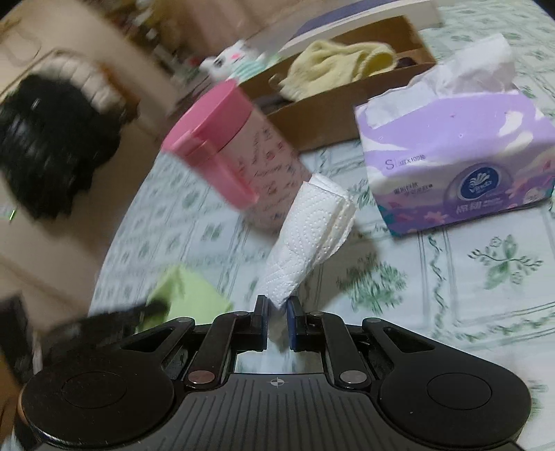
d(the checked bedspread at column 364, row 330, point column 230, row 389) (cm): Not in the image.
yellow towel (x, y): column 333, row 66
deeper object, point column 287, row 170 vs point column 395, row 118: point column 287, row 170
relative depth point column 64, row 183 wrt the purple tissue pack at column 458, row 167 (cm): 61.4
point column 446, row 221 → point column 224, row 36 length (cm): 231.9
